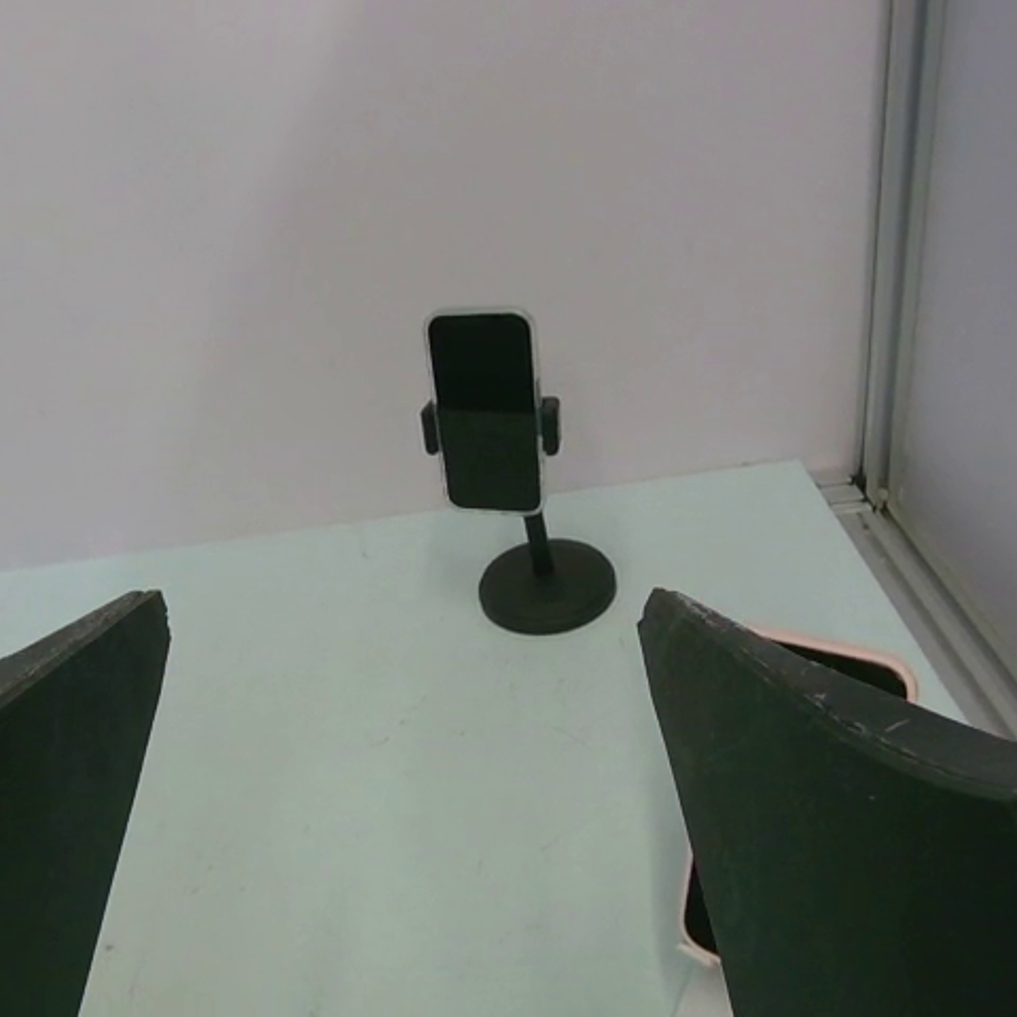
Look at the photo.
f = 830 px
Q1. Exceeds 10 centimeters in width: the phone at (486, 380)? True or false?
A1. False.

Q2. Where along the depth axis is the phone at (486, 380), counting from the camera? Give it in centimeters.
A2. 54.5

